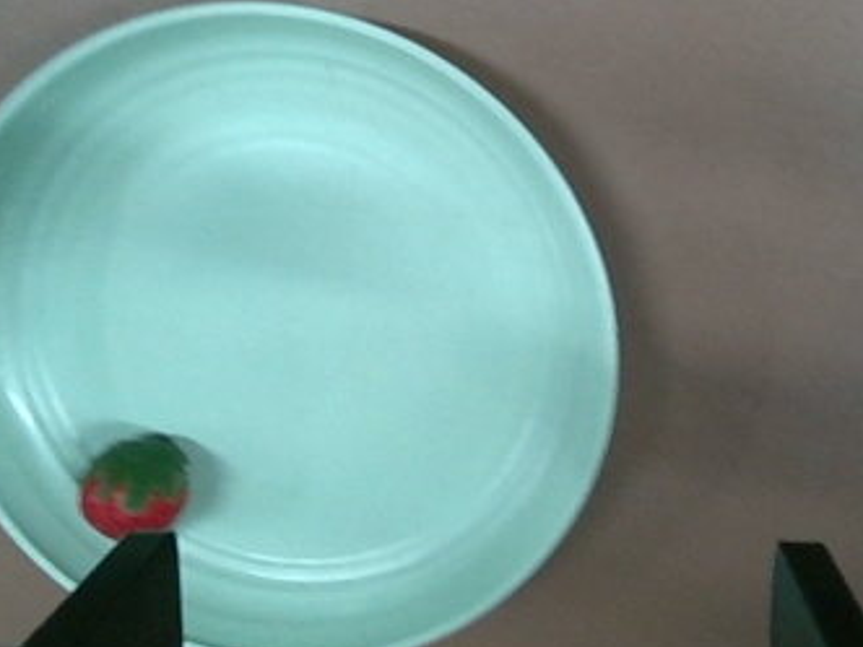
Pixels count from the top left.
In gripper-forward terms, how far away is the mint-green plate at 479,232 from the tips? 5.3 in
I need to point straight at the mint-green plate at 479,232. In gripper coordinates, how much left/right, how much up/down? Left by 0.3 in; up by 1.8 in
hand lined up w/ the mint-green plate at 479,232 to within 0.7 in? No
